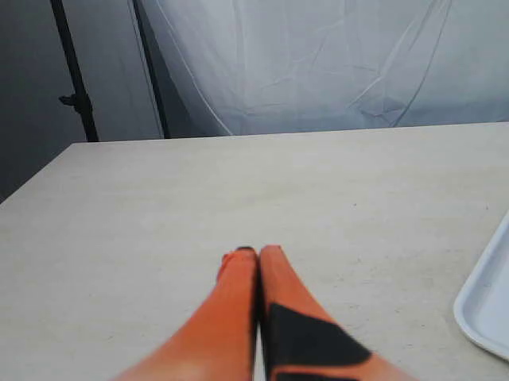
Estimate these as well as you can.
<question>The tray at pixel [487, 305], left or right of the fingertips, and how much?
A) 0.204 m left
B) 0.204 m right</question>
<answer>B</answer>
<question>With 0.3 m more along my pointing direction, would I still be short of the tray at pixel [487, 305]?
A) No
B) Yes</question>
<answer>A</answer>
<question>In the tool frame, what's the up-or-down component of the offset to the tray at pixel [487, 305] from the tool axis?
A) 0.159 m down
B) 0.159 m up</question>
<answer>A</answer>
